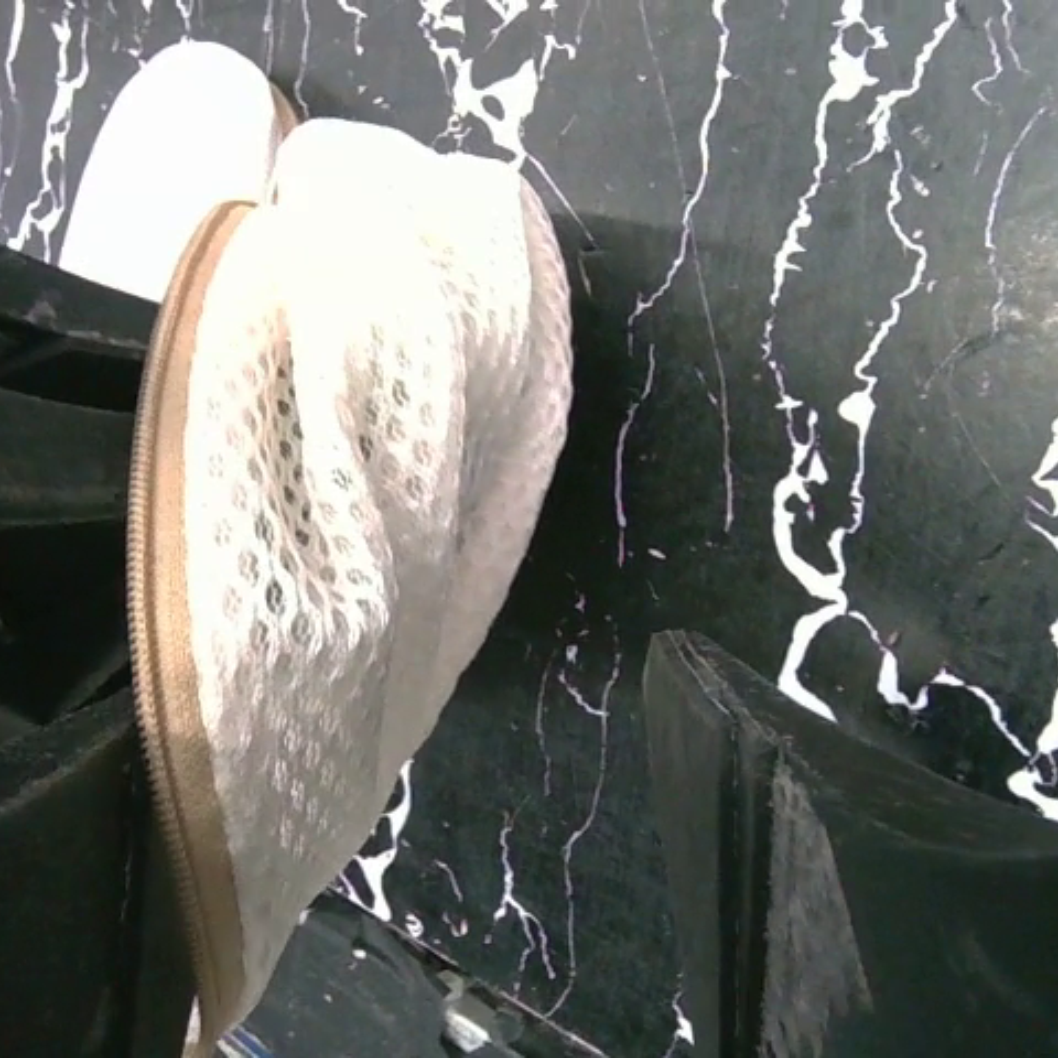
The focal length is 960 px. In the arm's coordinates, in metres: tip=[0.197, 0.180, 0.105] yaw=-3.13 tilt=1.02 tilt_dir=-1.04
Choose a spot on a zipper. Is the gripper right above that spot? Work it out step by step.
Zipper: at (175, 737)
Spot straight below the gripper: (451, 648)
Error right in the image ≈ 0.006 m (as if seen from straight overhead; perspective puts the point's pixel left of the landing spot)
Error up in the image ≈ -0.002 m
Image right, in the arm's axes = (cos(yaw), sin(yaw)) = (cos(-3.13), sin(-3.13)) = (-1.000, -0.012)
Image up, in the arm's axes = (-sin(yaw), cos(yaw)) = (0.012, -1.000)
Move = error right × image right + error up × image up = 0.006 × (-1.000, -0.012) + (-0.002) × (0.012, -1.000) = (-0.006, 0.002) m
Goal = tip + move = (0.197, 0.180) + (-0.006, 0.002) = (0.191, 0.182) m
Length of the move = √((-0.006)² + 0.002²) = 0.006 m
Lined up (within 0.02 m)? 0.006 < 0.02, so yes
